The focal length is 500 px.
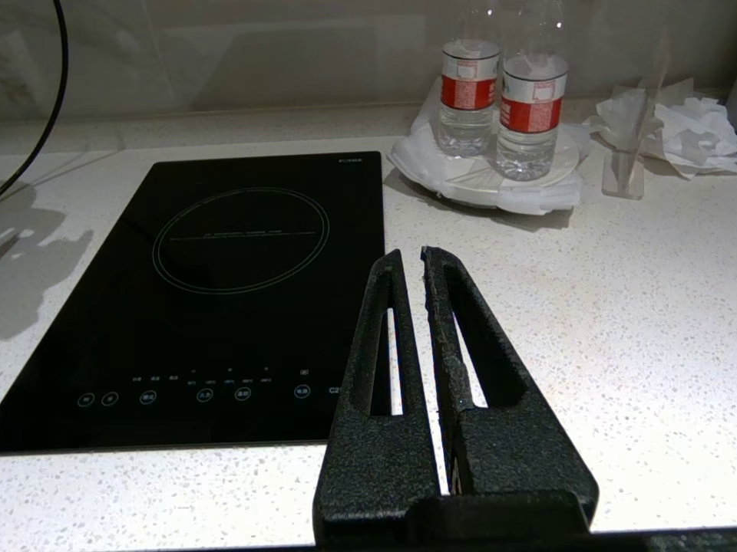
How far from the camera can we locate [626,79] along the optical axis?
2.187ft

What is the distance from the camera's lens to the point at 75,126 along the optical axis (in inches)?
27.93

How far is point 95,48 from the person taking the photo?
2.110 feet

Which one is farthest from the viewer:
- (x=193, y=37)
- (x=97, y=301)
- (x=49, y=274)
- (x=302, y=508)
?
(x=193, y=37)

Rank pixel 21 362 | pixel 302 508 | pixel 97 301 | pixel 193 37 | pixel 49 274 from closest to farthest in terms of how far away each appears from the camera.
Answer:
pixel 302 508 < pixel 21 362 < pixel 97 301 < pixel 49 274 < pixel 193 37

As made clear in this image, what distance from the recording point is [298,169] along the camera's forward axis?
63.7 cm

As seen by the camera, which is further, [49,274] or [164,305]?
[49,274]

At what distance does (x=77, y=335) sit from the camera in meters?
0.44

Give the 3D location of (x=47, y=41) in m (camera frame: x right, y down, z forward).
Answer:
(-0.409, -0.300, 0.636)

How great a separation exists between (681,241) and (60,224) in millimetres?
687

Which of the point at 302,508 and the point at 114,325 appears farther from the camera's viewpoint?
the point at 114,325

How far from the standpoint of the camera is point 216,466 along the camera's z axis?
13.66 inches

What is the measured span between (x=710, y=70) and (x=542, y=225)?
380 millimetres

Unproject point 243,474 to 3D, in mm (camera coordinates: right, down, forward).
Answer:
(-86, 137, 342)

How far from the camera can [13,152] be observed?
2.349 feet

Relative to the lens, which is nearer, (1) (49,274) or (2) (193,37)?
(1) (49,274)

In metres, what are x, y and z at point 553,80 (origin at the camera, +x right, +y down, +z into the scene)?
(0.176, -0.187, 0.467)

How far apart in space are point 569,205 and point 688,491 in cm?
27.9

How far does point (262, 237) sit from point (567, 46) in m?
0.47

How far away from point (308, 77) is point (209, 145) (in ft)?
0.55

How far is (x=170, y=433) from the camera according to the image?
363mm

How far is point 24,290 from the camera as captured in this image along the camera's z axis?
498mm

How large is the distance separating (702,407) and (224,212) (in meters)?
0.49
